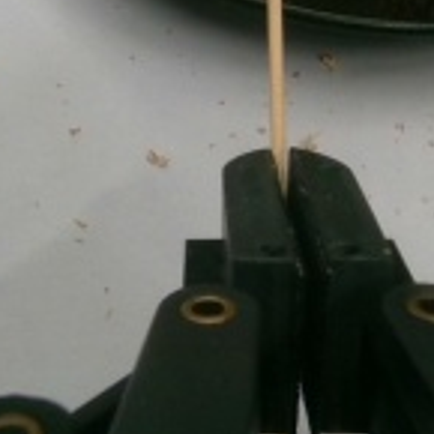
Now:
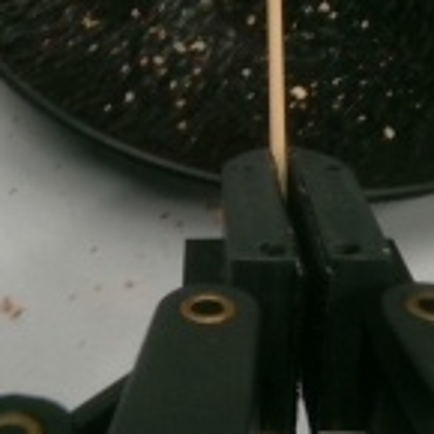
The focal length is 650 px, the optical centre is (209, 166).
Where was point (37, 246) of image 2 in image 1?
[168, 104]
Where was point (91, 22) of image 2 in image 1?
out of view
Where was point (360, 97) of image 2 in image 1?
out of view
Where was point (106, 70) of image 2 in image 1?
out of view
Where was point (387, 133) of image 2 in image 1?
out of view
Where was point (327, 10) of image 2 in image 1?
out of view
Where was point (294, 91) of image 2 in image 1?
out of view
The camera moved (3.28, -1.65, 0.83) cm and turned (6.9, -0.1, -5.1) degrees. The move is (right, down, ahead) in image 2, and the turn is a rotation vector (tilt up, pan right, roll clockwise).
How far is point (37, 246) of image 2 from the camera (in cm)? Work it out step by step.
Match in image 1: (168, 104)
Lens distortion: small
Corrected for the turn = (168, 104) rotated by (-6.9, 0.1, 5.1) degrees = (171, 179)
Parallax in x = 171 - 37 = 134 px
Pixels from centre = 171 - 209 = -38 px
Depth = (focal length × move right - pixels from centre × move ahead) / parallax = (650 × 3.28 - (-38) × 0.83) / 134 = (2132 - (-31.54)) / 134 = 2163.54 / 134 = 16.1 cm
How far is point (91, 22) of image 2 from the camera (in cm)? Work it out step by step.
Match in image 1: out of view, so can't triangulate
Depth by eye ≈ 19.7 cm
